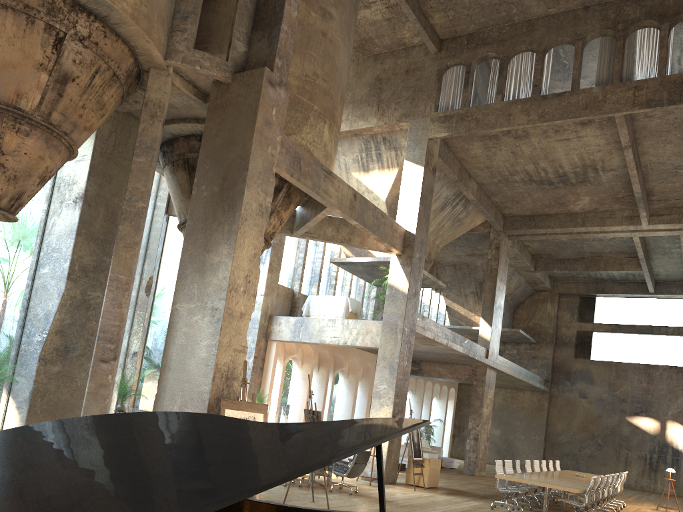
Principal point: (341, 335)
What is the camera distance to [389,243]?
558 inches

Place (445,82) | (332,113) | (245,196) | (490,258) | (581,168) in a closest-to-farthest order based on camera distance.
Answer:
(245,196)
(332,113)
(445,82)
(581,168)
(490,258)

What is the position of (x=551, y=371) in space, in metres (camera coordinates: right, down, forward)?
(10.25, 1.74, 28.56)

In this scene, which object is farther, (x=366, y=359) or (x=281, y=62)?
(x=366, y=359)

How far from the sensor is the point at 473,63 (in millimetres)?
14860

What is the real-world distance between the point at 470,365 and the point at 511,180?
6.54 metres

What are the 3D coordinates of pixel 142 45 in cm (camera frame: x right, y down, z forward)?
(-285, -415, 840)

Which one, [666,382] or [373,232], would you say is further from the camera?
[666,382]

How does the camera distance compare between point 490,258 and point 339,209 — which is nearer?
point 339,209

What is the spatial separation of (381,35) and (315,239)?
5.94m

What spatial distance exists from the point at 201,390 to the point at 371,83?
38.2ft

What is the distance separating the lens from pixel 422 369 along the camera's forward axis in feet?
71.9

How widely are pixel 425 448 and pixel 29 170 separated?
42409 mm

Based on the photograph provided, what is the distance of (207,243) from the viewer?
8.69 m

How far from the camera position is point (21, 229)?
4081 centimetres

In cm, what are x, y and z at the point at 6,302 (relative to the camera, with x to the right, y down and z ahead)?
(-2326, -228, 4067)

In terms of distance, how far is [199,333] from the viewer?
8.44 meters

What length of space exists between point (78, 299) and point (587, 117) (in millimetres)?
11282

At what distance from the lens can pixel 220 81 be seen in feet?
30.2

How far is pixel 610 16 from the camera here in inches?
519

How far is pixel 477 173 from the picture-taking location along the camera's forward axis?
1808 centimetres

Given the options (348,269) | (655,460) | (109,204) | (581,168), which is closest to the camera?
(109,204)

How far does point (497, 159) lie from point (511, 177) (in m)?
1.34
